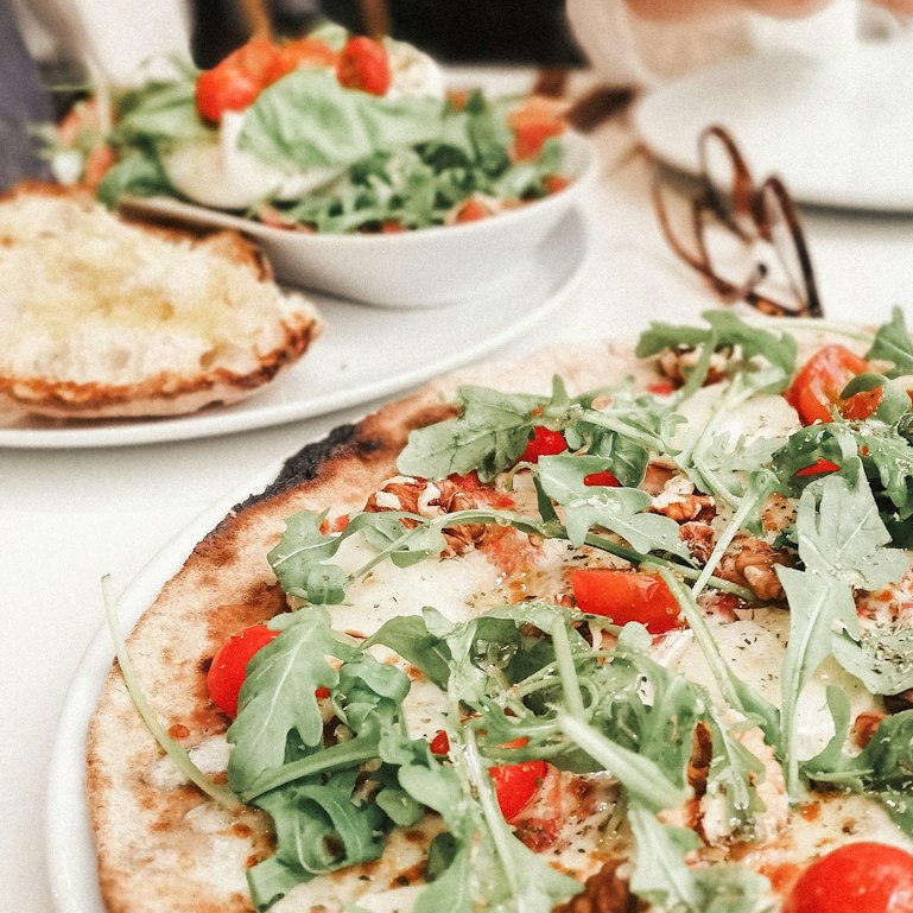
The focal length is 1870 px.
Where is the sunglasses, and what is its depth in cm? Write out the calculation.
Location: (740, 230)
Edges: (658, 160), (806, 316)
Size in pixels = √((806 - 658)² + (316 - 160)²) = 215 px
Real size ≈ 7.8 cm
Depth = focal length · real size / size in pixels = 1870 · 7.8 / 215 = 67.8 cm
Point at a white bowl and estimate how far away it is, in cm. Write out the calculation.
Location: (401, 255)
Edges: (126, 208), (587, 194)
Size in pixels = √((587 - 126)² + (208 - 194)²) = 461 px
Real size ≈ 15.6 cm
Depth = focal length · real size / size in pixels = 1870 · 15.6 / 461 = 63.3 cm
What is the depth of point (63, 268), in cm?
59.6
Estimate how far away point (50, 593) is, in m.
0.518
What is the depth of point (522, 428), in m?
0.517
